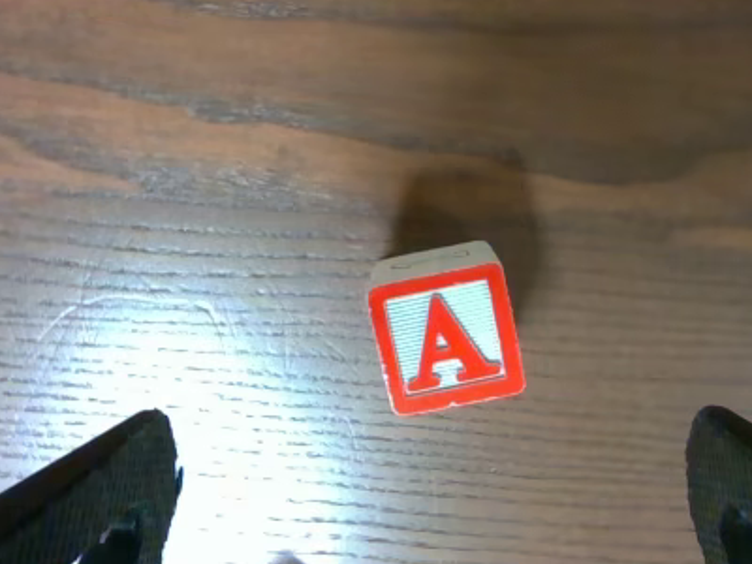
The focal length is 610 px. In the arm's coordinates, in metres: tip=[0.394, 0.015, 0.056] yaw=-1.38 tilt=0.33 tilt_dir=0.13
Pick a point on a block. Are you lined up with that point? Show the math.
Block: at (438, 290)
Spot straight below the gripper: (419, 379)
Error right in the picture ≈ 0.004 m
Error up in the picture ≈ 0.020 m
Picture right, in the arm's axes = (cos(yaw), sin(yaw)) = (cos(-1.38), sin(-1.38)) = (0.190, -0.982)
Picture up, in the arm's axes = (-sin(yaw), cos(yaw)) = (0.982, 0.190)
Move = error right * picture right + error up * picture up = 0.004 * (0.190, -0.982) + 0.020 * (0.982, 0.190) = (0.020, 0.000) m
Target = tip + move = (0.394, 0.015) + (0.020, 0.000) = (0.414, 0.015) m
Length of the move = sqrt(0.020^2 + 0.000^2) = 0.02000 m
Lined up (within 0.02 m)? 0.02000 >= 0.02, so no
